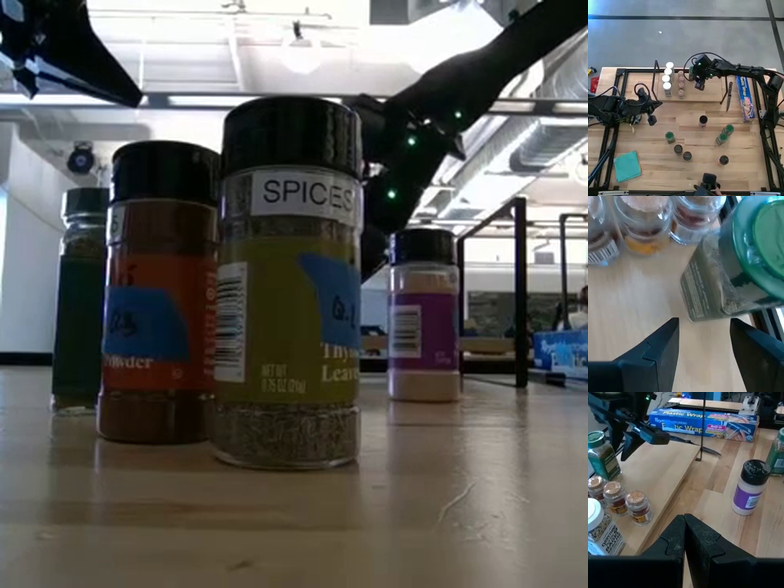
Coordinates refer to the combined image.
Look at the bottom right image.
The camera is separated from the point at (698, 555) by 73 mm.
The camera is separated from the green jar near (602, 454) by 333 mm.
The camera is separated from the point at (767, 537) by 347 mm.
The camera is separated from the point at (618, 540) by 259 mm.
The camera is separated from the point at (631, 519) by 321 mm.
